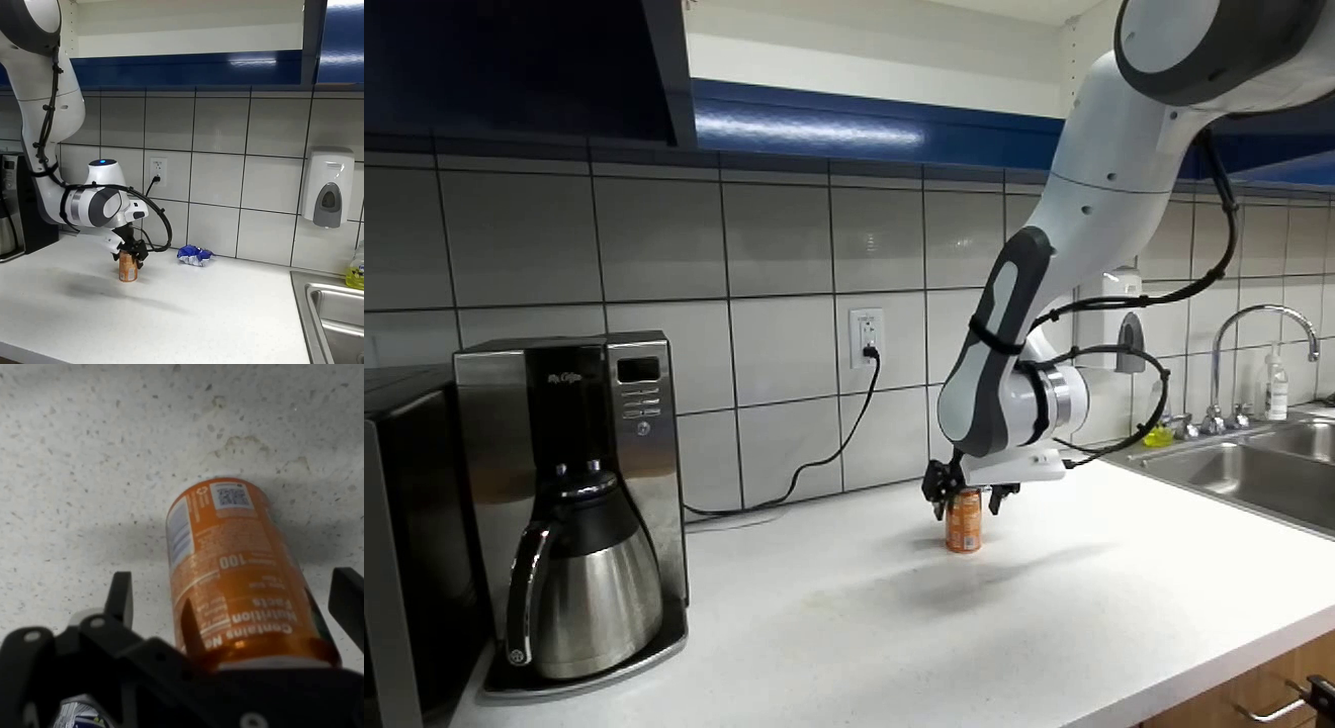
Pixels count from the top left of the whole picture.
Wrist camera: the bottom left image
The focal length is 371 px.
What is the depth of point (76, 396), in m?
0.151
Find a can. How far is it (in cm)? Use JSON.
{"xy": [234, 561], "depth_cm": 13.9}
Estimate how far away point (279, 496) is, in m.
0.189
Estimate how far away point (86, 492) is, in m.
0.182
